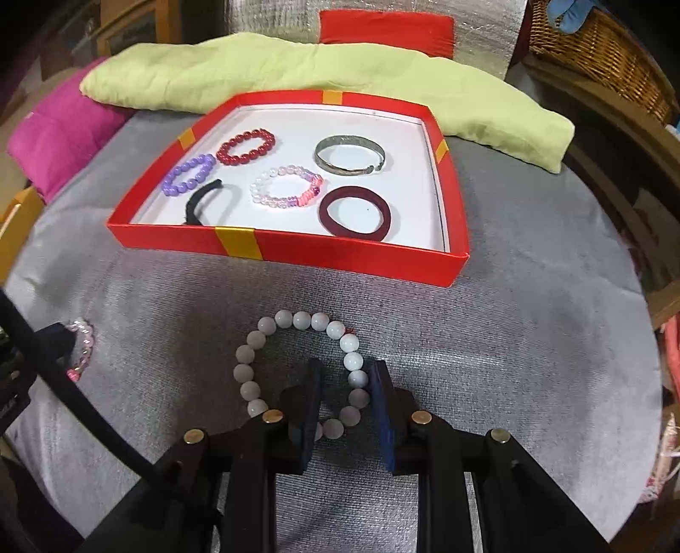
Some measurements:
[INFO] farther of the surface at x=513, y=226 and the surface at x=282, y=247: the surface at x=513, y=226
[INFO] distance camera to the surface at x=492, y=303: 15.0 cm
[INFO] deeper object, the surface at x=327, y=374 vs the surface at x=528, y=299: the surface at x=528, y=299
